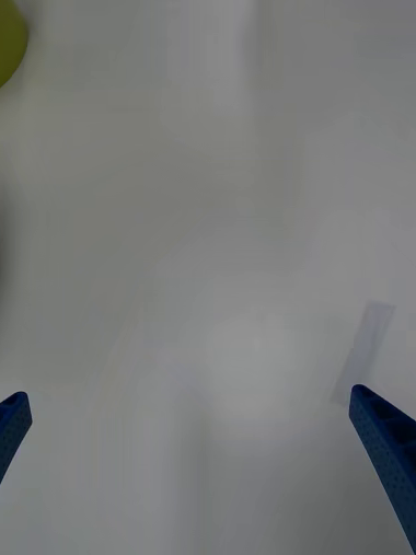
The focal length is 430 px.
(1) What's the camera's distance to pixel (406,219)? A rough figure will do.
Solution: 0.36 metres.
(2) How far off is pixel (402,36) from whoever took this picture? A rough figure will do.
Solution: 0.42 metres.
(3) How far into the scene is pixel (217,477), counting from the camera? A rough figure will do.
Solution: 0.32 metres.
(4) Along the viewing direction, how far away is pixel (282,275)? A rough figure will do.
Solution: 0.36 metres.
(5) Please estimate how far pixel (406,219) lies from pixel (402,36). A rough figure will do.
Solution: 0.19 metres.
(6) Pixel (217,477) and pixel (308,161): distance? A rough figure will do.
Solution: 0.28 metres.
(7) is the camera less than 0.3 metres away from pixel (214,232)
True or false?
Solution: False.
